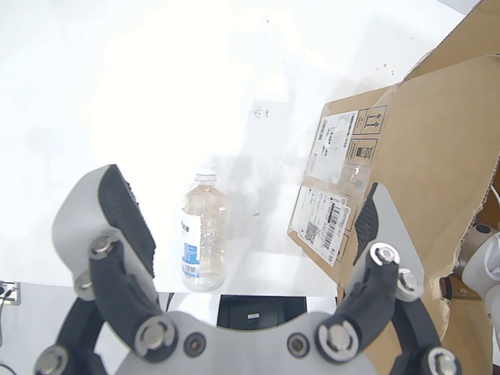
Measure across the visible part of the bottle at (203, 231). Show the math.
Real size ≈ 18.4 cm
Opposite edges: (203, 165), (203, 291)
Size in pixels = 291 - 165 = 126 px
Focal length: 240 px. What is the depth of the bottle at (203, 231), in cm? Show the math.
Depth = focal length × real size / size in pixels = 240 × 18.4 / 126 = 35.0 cm
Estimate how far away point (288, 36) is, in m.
0.384
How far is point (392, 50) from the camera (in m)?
0.428
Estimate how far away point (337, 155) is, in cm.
32.0
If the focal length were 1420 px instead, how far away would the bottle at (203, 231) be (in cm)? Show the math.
Depth = focal length × real size / size in pixels = 1420 × 18.4 / 126 = 207.4 cm
